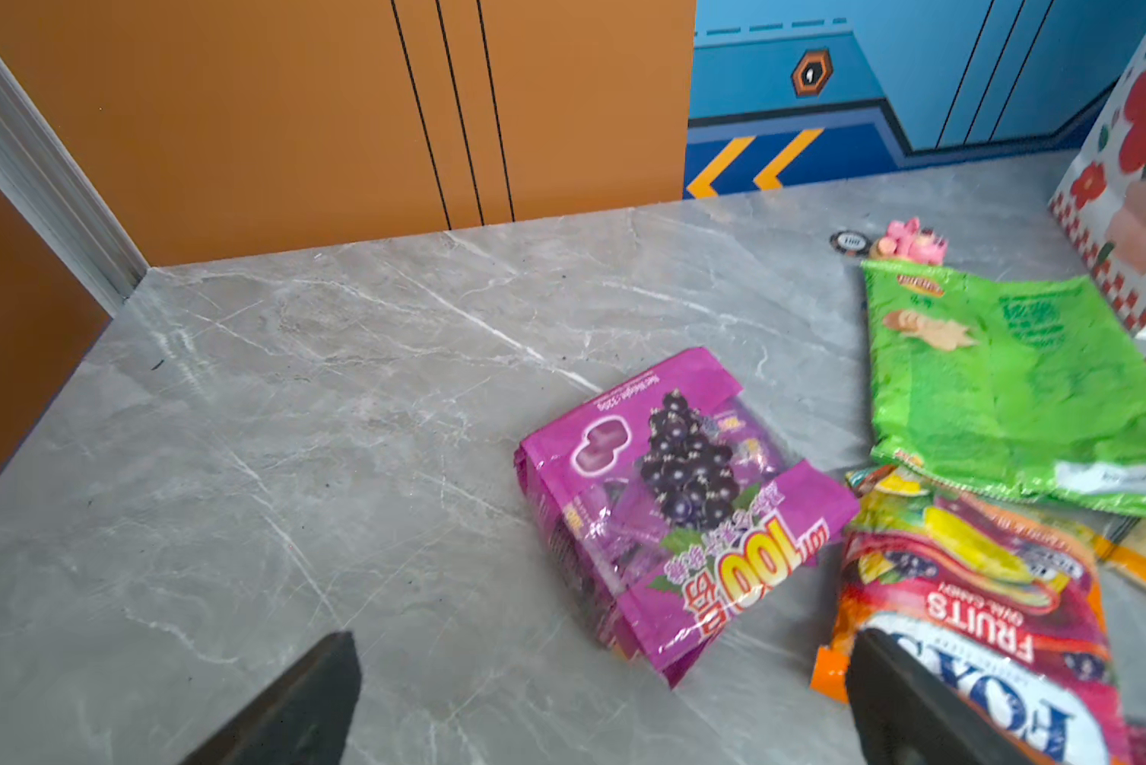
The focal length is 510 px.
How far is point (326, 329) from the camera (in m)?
0.459
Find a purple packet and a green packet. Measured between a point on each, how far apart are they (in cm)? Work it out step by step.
Purple packet: at (680, 517), depth: about 25.3 cm
Green packet: at (1020, 403), depth: about 36.0 cm
Difference across the image: about 26.0 cm
Depth difference = 36.0 - 25.3 = 10.7 cm
Straight-line distance = sqrt(difference across the image^2 + depth difference^2) = sqrt(26.0^2 + 10.7^2) = 28.1 cm
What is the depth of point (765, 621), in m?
0.280
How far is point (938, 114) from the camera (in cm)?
60.6
